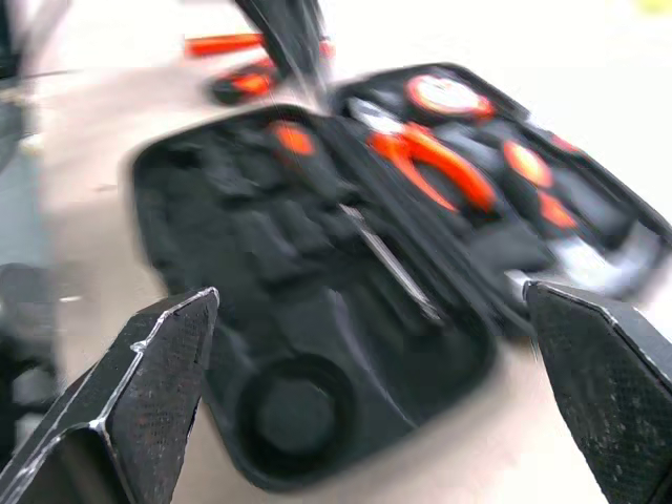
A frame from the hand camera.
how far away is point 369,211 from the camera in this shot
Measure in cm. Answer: Close to 25.7 cm.
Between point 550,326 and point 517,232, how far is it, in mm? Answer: Around 168 mm.
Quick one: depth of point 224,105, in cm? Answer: Approximately 35.3 cm.
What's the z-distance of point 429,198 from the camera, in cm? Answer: About 25.9 cm.
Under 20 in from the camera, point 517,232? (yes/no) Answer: yes
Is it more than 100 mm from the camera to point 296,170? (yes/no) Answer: yes
